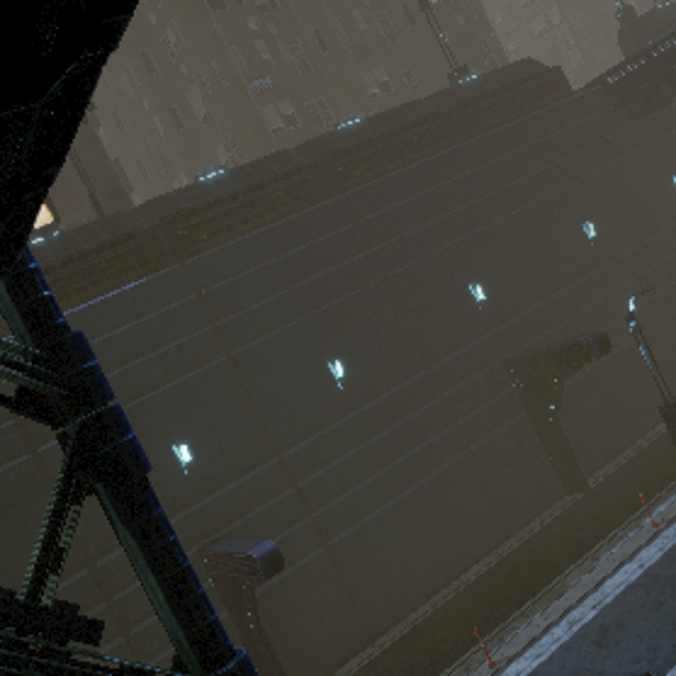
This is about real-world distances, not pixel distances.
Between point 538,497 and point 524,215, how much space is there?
9592mm

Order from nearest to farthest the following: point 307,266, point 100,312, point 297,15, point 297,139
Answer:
point 100,312
point 307,266
point 297,139
point 297,15

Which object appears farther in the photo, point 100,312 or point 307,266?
point 307,266

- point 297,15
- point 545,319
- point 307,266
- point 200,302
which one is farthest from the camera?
point 297,15

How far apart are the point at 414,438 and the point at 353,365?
2.89m

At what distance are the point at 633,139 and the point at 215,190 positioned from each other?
57.4 ft

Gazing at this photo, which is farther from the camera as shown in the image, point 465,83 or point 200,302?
point 465,83

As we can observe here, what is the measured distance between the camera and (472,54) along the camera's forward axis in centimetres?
4333

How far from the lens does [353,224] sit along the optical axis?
24479 millimetres

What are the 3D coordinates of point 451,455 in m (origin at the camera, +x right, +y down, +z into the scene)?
(3.31, 3.69, 24.46)

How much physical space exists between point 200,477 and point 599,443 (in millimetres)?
14719

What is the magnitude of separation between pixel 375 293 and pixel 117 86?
76.8ft

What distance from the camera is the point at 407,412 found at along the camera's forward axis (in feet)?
78.8

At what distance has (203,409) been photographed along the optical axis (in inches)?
817

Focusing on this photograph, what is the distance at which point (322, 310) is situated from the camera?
76.1ft

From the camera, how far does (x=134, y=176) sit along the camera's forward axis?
43167mm

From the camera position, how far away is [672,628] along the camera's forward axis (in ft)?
54.4

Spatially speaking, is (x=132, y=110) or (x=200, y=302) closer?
(x=200, y=302)

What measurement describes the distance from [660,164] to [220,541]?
23.7 meters

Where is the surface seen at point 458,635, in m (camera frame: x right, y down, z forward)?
(2.97, 7.68, 20.03)

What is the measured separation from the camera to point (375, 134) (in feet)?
86.6

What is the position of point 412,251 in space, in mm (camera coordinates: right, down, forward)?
(2139, -2643, 25415)

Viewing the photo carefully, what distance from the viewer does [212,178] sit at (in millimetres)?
23403
